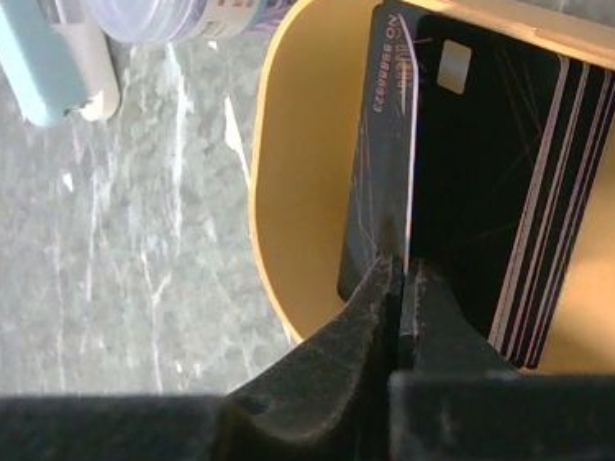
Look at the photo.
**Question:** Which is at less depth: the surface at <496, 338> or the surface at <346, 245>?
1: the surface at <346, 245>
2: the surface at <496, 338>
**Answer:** 2: the surface at <496, 338>

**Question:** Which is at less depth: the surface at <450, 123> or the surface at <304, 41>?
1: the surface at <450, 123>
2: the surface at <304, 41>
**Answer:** 1: the surface at <450, 123>

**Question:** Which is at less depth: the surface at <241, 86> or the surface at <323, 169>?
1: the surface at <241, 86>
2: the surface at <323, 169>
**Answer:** 2: the surface at <323, 169>

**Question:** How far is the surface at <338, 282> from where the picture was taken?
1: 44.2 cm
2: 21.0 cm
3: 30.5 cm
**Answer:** 2: 21.0 cm

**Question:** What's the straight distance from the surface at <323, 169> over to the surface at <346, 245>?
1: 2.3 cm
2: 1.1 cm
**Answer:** 1: 2.3 cm

